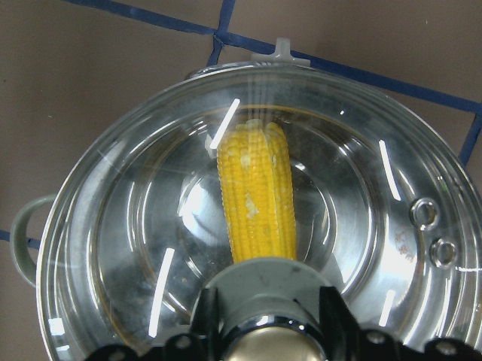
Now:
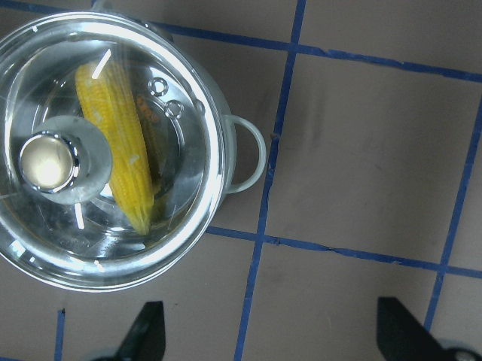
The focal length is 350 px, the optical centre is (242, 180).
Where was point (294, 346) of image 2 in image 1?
out of view
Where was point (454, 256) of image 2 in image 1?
out of view
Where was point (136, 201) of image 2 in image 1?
hidden
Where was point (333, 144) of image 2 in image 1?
out of view
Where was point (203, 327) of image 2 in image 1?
out of view
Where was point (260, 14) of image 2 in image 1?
[451, 62]
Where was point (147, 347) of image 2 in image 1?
on the gripper
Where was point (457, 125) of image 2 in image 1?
out of view
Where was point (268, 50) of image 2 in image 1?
[453, 110]
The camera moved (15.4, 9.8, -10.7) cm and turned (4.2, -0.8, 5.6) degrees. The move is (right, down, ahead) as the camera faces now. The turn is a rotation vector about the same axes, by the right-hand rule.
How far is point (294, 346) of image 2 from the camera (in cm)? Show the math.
Match in image 1: out of view, so can't triangulate
Depth: about 47.2 cm
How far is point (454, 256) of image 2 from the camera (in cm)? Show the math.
Match in image 1: out of view, so can't triangulate
Depth: about 44.5 cm
